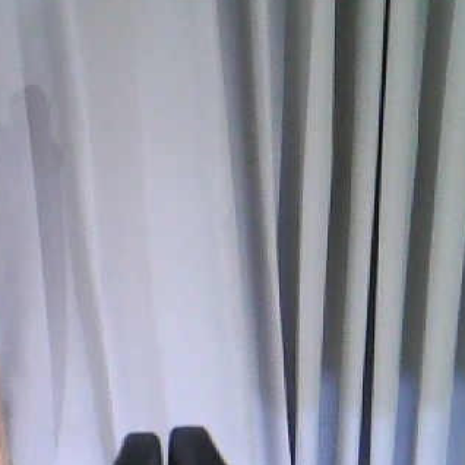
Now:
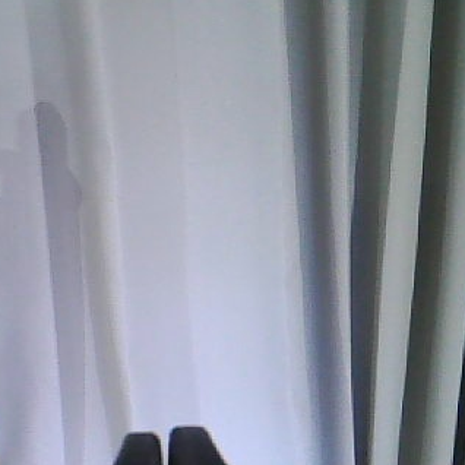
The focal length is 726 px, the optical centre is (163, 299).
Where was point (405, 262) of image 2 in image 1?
[320, 214]
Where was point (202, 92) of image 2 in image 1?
[155, 78]
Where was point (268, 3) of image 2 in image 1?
[204, 9]
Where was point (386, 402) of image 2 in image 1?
[308, 328]
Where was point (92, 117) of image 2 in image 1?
[70, 97]
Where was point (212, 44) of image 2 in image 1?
[162, 40]
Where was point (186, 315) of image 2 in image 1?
[146, 254]
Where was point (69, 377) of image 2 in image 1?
[54, 306]
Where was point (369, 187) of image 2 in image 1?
[290, 154]
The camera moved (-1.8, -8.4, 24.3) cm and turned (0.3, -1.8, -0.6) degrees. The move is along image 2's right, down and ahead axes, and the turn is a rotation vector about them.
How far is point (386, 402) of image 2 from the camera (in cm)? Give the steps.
In image 1: (308, 328)
Lens distortion: small
Corrected for the turn = (308, 328) rotated by (-0.3, 1.8, 0.6) degrees = (332, 334)
Disparity in y = 334 - 402 = -68 px
Pixels from centre = 334 - 299 = 35 px
Depth = (focal length × move down - pixels from centre × move ahead) / disparity = (726 × (-8.4) - 35 × 24.3) / (-68) = (-6098.4 - 850.5) / (-68) = -6948.9 / (-68) = 102.2 cm
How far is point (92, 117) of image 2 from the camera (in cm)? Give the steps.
In image 1: (70, 97)
Lens distortion: small
Corrected for the turn = (70, 97) rotated by (-0.3, 1.8, 0.6) degrees = (95, 101)
Disparity in y = 101 - 117 = -16 px
Pixels from centre = 101 - 299 = -198 px
Depth = (focal length × move down - pixels from centre × move ahead) / disparity = (726 × (-8.4) - (-198) × 24.3) / (-16) = (-6098.4 - (-4811.4)) / (-16) = -1287 / (-16) = 80.4 cm
